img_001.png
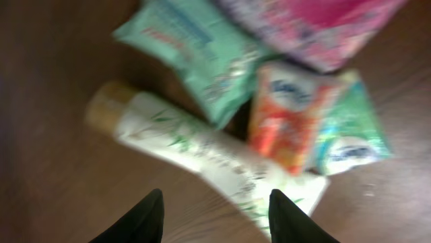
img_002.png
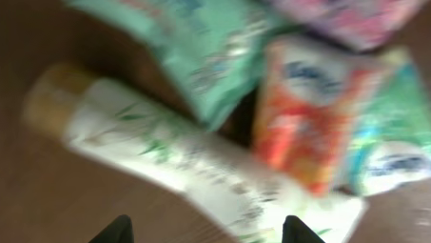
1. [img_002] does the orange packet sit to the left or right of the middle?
Right.
